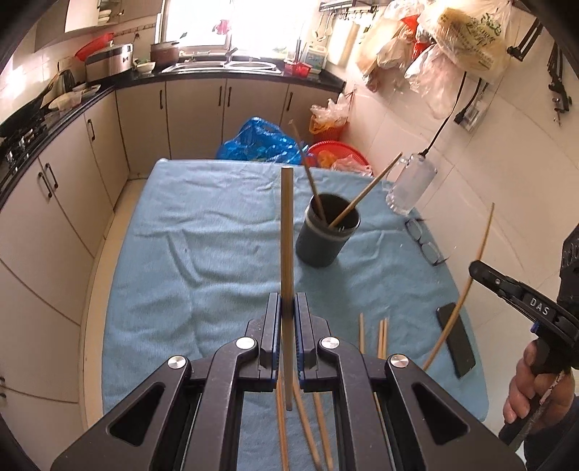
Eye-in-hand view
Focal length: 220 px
**Question:** Distance of the spot at pixel column 425, row 357 from the lens?
**Answer:** ~12.0 inches.

**Question:** i need the depth for the blue-clothed counter at column 203, row 253
**Answer:** ~13.4 inches.

**Question:** depth of the spot at pixel column 108, row 228
**Answer:** ~42.1 inches.

